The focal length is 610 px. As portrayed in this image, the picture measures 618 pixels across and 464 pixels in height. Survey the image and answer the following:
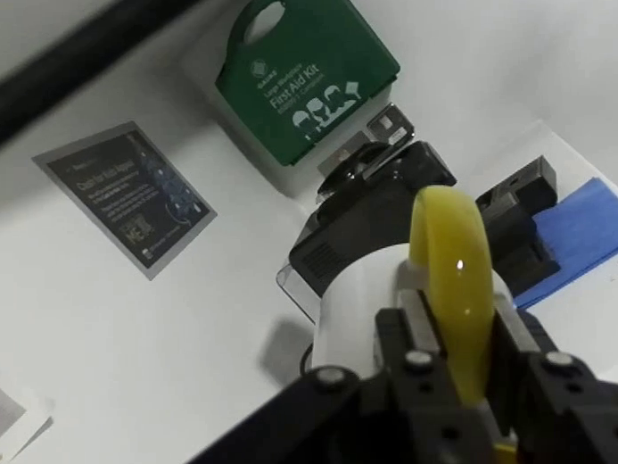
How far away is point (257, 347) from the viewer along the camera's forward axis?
980 mm

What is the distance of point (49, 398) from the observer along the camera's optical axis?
2.037 feet

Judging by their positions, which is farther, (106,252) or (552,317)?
(106,252)

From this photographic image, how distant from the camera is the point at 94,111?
1.044 m

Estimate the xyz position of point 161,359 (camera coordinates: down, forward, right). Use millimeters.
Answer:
(165, 789, -189)

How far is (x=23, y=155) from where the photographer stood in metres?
0.835

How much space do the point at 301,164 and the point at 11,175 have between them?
0.776m

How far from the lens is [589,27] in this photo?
4.177ft

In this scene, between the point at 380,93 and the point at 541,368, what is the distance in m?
1.307

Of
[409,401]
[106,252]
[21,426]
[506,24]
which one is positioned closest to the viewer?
[409,401]

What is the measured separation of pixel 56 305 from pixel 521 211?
0.608 m

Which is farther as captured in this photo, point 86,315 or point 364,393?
point 86,315

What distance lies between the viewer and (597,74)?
4.286 ft

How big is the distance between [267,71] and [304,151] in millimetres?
190

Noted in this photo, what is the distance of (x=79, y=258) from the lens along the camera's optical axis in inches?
31.12

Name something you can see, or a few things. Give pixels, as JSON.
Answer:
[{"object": "white mug", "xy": [350, 313]}]

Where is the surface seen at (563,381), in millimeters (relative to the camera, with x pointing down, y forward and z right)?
(30, 119, 51)

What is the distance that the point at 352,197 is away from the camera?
2.569 feet
